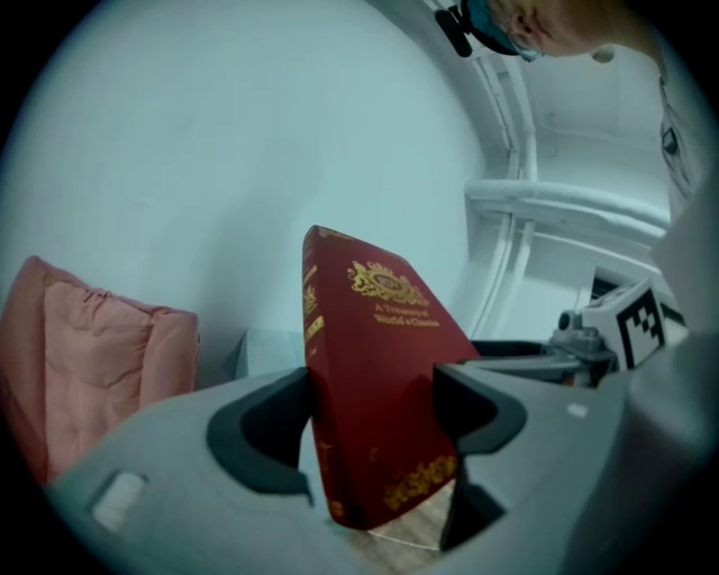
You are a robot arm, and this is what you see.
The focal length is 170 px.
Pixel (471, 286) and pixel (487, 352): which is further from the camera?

Pixel (471, 286) is the more distant one.

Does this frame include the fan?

No

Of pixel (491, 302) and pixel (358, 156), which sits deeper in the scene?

The farther one is pixel (491, 302).

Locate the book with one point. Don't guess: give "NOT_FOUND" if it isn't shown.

(376, 394)

